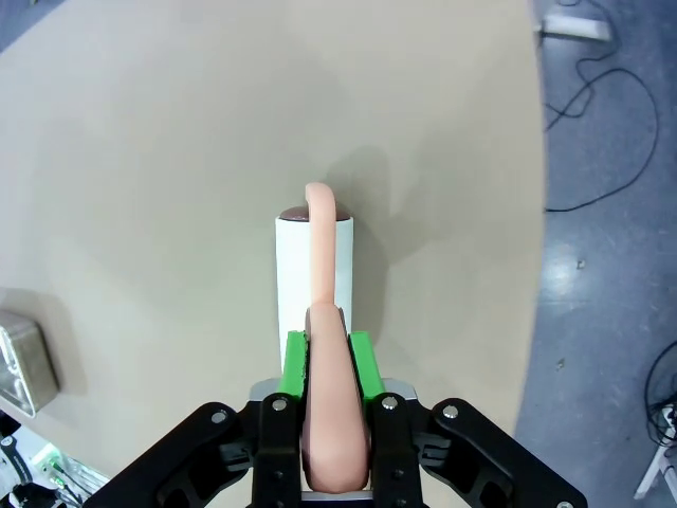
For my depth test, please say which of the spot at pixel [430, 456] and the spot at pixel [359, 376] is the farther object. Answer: the spot at pixel [359, 376]
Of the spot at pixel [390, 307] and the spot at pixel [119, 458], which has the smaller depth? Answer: the spot at pixel [390, 307]
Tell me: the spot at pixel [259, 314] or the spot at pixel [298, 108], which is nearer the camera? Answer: the spot at pixel [298, 108]
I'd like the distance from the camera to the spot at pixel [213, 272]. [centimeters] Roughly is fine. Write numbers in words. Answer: twenty-eight centimetres
